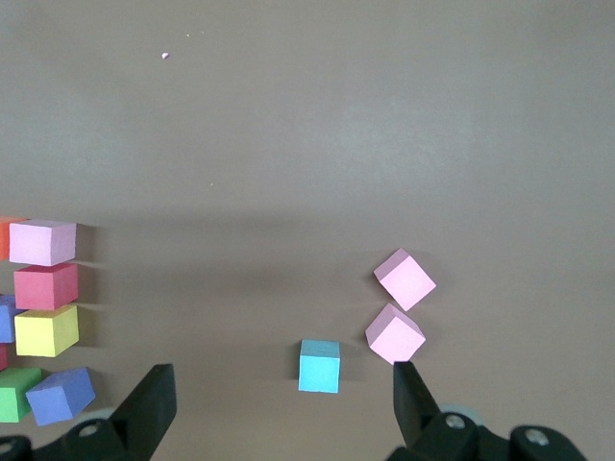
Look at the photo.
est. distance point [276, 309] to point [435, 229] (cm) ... 28.7
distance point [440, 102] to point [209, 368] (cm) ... 56.9
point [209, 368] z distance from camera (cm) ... 63.0
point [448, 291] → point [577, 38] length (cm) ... 41.9
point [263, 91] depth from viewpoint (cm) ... 56.3
